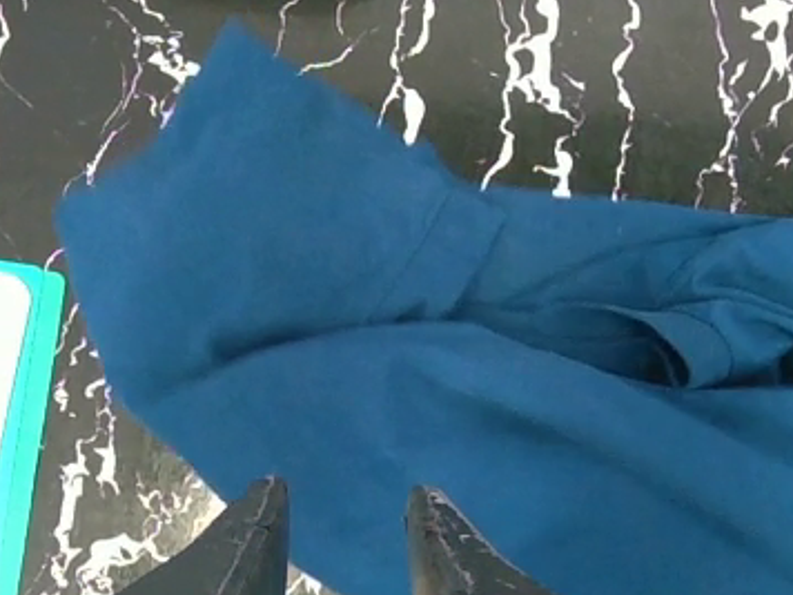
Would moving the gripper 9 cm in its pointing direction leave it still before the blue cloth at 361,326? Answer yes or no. Yes
